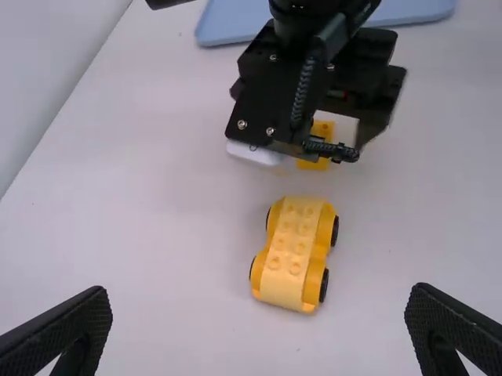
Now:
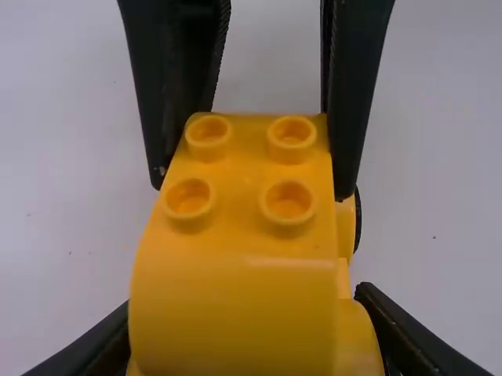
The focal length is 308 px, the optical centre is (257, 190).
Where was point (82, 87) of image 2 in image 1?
[220, 167]
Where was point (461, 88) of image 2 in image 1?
[426, 167]
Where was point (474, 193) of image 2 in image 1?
[416, 232]
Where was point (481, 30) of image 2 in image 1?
[451, 121]
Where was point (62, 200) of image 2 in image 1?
[224, 232]
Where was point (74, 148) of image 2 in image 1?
[224, 204]
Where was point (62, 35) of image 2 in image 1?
[201, 130]
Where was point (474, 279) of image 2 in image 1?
[404, 272]
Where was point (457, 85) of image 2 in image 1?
[425, 165]
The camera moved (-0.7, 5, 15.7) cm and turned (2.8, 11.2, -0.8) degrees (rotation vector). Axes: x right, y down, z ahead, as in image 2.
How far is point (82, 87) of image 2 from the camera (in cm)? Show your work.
In image 1: (220, 167)
Lens distortion: small
Without the rotation = (220, 167) rotated by (-2.8, -11.2, 0.8) degrees = (157, 180)
Disparity in y = 180 - 87 = 93 px
Pixels from centre = 180 - 190 = -10 px
Depth = (focal length × move down - pixels from centre × move ahead) / disparity = (308 × 5 - (-10) × 15.7) / 93 = (1540 - (-157)) / 93 = 1697 / 93 = 18.2 cm
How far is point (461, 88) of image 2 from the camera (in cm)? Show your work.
In image 1: (426, 167)
Lens distortion: small
Without the rotation = (426, 167) rotated by (-2.8, -11.2, 0.8) degrees = (354, 185)
Disparity in x = 354 - 461 = -107 px
Pixels from centre = 354 - 257 = 97 px
Depth = (focal length × move right - pixels from centre × move ahead) / disparity = (308 × (-0.7) - 97 × 15.7) / (-107) = (-215.6 - 1522.9) / (-107) = -1738.5 / (-107) = 16.2 cm
